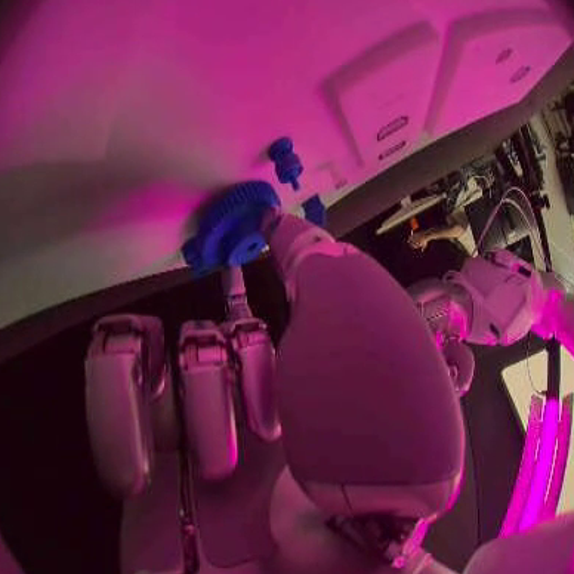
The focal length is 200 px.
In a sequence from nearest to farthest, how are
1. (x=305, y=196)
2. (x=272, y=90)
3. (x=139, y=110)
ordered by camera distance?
1. (x=139, y=110)
2. (x=272, y=90)
3. (x=305, y=196)

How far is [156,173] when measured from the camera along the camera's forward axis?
6.3 centimetres

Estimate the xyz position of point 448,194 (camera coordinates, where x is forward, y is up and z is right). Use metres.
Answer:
(1.026, 0.514, 1.080)

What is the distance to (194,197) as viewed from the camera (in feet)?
0.306

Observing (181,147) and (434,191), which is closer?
(181,147)

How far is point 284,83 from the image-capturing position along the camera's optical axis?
5.8cm

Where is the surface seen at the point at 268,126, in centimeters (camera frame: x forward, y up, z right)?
(7.6, 5.6, -0.8)

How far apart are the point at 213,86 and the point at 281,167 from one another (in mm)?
51

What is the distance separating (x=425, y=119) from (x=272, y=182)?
0.118 meters

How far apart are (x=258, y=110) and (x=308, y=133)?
1.50 inches

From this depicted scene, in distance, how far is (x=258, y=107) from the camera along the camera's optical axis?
63 mm

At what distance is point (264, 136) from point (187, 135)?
36 millimetres

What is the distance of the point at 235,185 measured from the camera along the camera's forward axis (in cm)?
10.6

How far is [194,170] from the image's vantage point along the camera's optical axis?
0.249ft

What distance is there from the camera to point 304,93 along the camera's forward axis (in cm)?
6.7

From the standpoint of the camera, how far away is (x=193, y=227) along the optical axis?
0.120 meters

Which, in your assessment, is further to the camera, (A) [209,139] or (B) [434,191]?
(B) [434,191]
